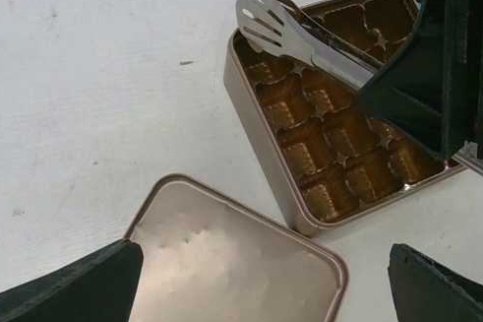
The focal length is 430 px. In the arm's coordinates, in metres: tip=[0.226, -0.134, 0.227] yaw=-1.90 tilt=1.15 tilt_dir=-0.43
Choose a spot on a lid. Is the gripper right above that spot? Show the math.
Lid: at (243, 286)
Spot straight below the gripper: (220, 287)
Gap right in the image ≈ 0.020 m
Gap up in the image ≈ 0.001 m
Image right, in the arm's axes = (cos(yaw), sin(yaw)) = (cos(-1.90), sin(-1.90)) = (-0.323, -0.946)
Image up, in the arm's axes = (-sin(yaw), cos(yaw)) = (0.946, -0.323)
Move = gap right * image right + gap up * image up = 0.020 * (-0.323, -0.946) + 0.001 * (0.946, -0.323) = (-0.006, -0.019) m
New position = tip + move = (0.226, -0.134) + (-0.006, -0.019) = (0.220, -0.153) m
Distance to move = sqrt((-0.006)^2 + (-0.019)^2) = 0.01992 m
Lined up (within 0.02 m)? 0.01992 < 0.02, so yes
